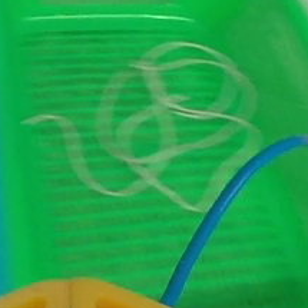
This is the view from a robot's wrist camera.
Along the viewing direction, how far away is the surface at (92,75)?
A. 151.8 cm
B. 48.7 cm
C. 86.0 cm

B

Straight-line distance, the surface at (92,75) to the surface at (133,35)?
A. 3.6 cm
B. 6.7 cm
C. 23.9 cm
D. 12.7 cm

B

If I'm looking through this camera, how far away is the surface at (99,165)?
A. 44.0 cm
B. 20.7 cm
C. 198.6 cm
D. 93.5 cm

A

